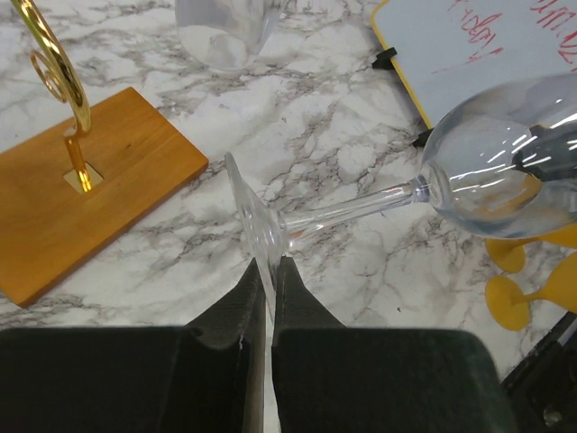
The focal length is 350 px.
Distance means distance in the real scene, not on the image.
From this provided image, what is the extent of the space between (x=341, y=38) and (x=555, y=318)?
1.759ft

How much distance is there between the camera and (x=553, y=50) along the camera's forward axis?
45.7cm

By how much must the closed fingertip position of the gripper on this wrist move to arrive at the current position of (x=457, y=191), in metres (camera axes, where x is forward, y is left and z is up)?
(-0.009, -0.073, 0.030)

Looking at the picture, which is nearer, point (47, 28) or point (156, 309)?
point (47, 28)

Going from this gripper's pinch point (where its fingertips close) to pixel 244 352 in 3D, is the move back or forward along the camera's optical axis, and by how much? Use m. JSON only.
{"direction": "back", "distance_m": 0.083}

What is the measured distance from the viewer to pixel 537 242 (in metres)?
0.551

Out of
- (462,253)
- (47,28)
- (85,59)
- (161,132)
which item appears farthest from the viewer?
(462,253)

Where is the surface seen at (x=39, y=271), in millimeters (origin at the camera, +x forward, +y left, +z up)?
(286, 207, -42)

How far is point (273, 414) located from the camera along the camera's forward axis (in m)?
0.066

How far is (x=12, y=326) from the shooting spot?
28.2 cm

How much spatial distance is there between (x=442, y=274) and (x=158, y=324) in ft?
1.138

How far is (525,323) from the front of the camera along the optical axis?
474 mm

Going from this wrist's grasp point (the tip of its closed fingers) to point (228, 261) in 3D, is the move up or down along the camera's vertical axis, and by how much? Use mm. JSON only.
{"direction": "down", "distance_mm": 23}

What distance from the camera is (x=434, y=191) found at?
5.77 inches

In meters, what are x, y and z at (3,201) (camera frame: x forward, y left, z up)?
(0.296, 0.245, 0.016)

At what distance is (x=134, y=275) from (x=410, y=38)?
0.523 metres

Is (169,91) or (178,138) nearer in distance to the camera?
(178,138)

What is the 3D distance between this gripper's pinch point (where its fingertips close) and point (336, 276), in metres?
0.264

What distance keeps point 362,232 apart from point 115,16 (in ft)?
1.345

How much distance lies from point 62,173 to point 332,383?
0.367m

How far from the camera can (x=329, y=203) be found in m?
0.438

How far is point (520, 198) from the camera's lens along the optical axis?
0.132 metres

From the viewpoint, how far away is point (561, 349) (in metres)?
0.480

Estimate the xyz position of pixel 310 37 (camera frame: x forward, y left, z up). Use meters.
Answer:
(0.551, -0.030, 0.288)

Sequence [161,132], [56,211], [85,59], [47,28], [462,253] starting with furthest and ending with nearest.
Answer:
[462,253], [85,59], [161,132], [56,211], [47,28]

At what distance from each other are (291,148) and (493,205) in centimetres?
33.6

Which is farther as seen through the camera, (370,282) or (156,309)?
(370,282)
